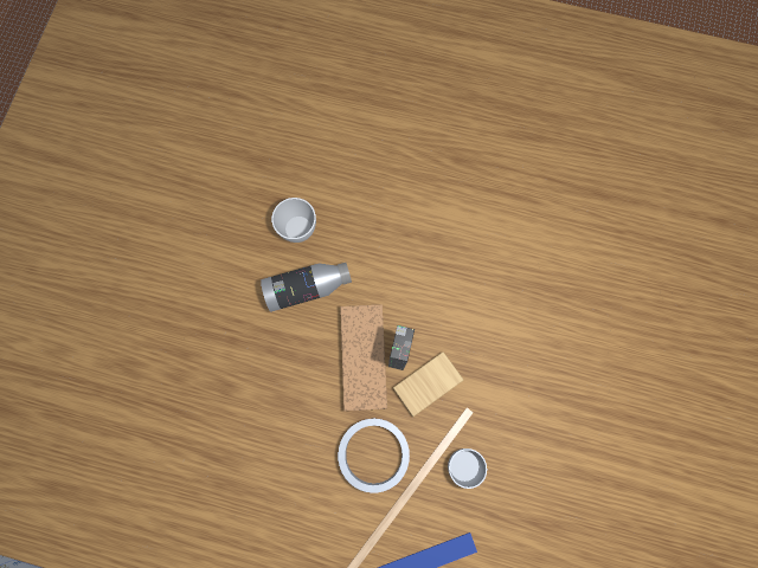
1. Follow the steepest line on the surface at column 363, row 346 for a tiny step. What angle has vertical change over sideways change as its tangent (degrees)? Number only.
0
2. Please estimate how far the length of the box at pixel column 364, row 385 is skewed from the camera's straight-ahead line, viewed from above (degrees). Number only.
2
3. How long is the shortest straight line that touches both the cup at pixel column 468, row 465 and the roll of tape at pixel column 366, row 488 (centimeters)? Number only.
5.1
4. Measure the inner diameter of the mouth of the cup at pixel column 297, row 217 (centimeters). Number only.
5.8
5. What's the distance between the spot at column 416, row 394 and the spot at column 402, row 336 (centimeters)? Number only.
14.0
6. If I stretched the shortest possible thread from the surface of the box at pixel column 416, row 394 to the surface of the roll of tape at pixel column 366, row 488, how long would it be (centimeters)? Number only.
2.6
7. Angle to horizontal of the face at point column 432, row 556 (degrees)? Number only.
0
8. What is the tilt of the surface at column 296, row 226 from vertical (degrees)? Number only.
90
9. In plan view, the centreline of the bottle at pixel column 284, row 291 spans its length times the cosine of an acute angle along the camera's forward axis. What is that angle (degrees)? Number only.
75
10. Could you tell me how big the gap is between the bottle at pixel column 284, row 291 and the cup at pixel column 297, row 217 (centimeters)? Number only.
3.8
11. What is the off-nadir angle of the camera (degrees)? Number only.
13
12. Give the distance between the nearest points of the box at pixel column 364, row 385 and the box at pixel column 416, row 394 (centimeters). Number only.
0.9
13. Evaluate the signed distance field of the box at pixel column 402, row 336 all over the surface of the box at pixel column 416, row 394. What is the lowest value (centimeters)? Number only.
1.1
